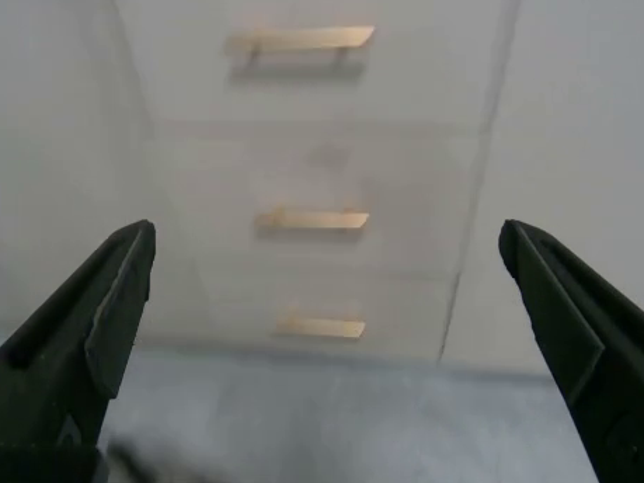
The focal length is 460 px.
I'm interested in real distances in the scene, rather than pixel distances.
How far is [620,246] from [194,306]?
0.694m

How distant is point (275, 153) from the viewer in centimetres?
59.2

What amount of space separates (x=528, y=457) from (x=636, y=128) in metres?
0.513

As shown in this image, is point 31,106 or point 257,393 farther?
point 257,393

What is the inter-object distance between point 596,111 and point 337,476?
2.051ft

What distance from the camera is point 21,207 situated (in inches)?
28.40

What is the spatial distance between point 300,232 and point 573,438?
0.556 metres

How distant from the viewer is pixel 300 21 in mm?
476

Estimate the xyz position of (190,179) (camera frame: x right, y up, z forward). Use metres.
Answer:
(-0.186, 0.088, 0.637)

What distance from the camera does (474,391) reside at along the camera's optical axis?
2.709ft

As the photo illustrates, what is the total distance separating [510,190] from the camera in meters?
0.602

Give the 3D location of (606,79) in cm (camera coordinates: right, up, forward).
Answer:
(29.8, 17.0, 49.7)

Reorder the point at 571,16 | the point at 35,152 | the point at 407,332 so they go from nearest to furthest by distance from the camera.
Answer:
the point at 571,16
the point at 35,152
the point at 407,332

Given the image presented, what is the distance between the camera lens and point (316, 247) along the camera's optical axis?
0.704 meters

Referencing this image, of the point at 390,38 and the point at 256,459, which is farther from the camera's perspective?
the point at 256,459

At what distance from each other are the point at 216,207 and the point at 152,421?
43.2 centimetres

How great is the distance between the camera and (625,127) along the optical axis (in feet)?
1.748

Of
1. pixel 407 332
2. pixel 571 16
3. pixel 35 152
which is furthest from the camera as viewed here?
pixel 407 332

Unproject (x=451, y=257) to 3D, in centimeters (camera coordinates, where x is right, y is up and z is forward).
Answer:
(19.1, -2.4, 69.6)

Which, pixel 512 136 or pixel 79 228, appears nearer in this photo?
pixel 512 136

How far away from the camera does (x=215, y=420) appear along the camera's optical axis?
2.649ft

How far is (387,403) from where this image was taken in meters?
0.816

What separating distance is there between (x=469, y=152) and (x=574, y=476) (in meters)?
0.533
